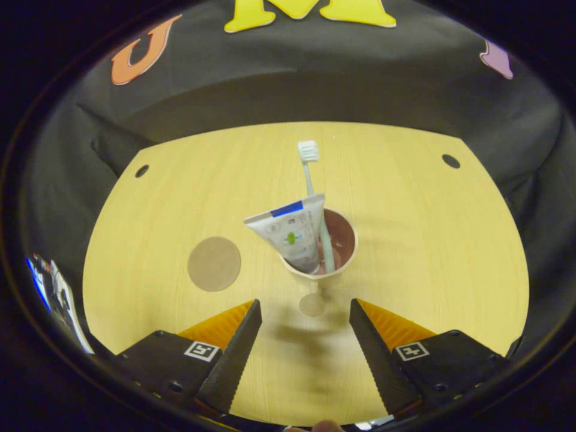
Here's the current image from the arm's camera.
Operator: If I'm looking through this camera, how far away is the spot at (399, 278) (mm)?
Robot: 230 millimetres
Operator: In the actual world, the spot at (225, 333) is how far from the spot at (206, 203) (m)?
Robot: 0.295 metres
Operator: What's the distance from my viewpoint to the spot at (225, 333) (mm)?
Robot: 92 millimetres
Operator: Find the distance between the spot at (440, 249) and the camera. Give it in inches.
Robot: 9.4 inches
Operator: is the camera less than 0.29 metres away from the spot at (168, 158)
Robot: nope
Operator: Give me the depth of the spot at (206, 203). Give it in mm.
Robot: 341 millimetres
